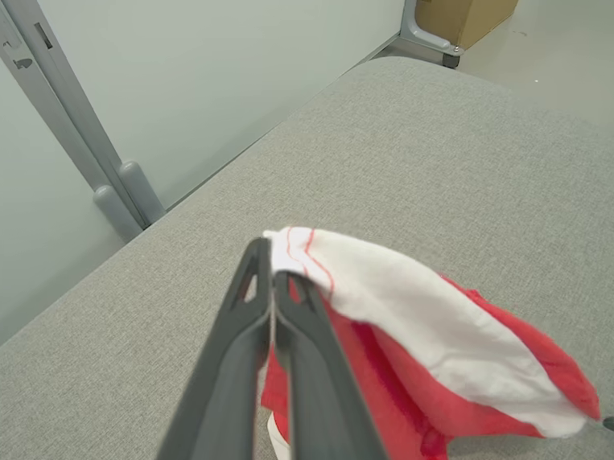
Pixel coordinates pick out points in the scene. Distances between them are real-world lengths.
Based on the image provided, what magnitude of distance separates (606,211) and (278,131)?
14.84 inches

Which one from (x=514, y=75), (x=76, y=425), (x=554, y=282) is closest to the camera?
(x=76, y=425)

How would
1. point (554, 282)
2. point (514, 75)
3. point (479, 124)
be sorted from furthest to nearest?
point (514, 75) → point (479, 124) → point (554, 282)

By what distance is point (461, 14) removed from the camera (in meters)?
1.119

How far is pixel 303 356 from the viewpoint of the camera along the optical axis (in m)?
0.076

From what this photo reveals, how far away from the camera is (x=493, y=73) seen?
45.79 inches

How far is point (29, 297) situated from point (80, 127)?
0.300m

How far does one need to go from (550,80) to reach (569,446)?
1125mm

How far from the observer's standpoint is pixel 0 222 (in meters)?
0.507

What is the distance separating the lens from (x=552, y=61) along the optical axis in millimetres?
1203

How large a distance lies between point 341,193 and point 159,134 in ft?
1.311

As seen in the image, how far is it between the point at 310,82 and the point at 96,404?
828 mm

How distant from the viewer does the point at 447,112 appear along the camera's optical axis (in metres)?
0.527

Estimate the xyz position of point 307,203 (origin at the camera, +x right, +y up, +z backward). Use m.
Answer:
(0.000, 0.030, -0.437)

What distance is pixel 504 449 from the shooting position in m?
0.302

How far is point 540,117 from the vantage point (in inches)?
20.63

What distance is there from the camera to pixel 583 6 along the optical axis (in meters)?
1.379

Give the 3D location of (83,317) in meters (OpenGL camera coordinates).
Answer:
(-0.223, -0.088, -0.368)

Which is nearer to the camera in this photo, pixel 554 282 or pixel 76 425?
pixel 76 425

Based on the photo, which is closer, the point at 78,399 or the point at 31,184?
the point at 78,399

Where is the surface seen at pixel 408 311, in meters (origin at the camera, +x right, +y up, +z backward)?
(0.031, -0.026, -0.128)
